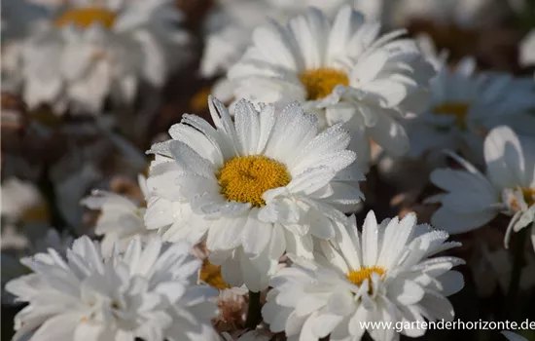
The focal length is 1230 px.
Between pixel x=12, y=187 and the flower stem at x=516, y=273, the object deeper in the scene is pixel x=12, y=187.
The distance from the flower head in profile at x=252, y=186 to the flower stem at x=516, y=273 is 11.7 centimetres.
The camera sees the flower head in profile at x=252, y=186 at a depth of 41.7 centimetres.
